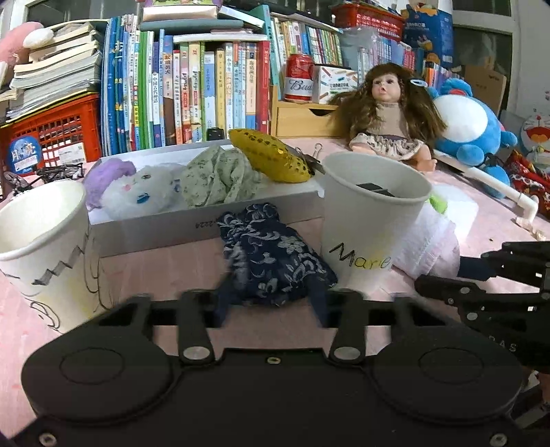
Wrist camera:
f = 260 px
From the camera's view, to reach the green flowered cloth seen at x=220, y=175, which way must the blue plush seen at x=471, y=127 travel horizontally?
left
Answer farther or closer: relative to the camera, which way must the green flowered cloth seen at x=220, y=175 move to reach the blue plush seen at x=471, y=127?
farther
To get the blue plush seen at x=471, y=127 over to the yellow sequin pouch, would it have to go right or left in the image?
left
As the image shows it, is the white plush seen at x=144, y=193 left or right of the dark blue flowered cloth seen at x=275, y=254?
left
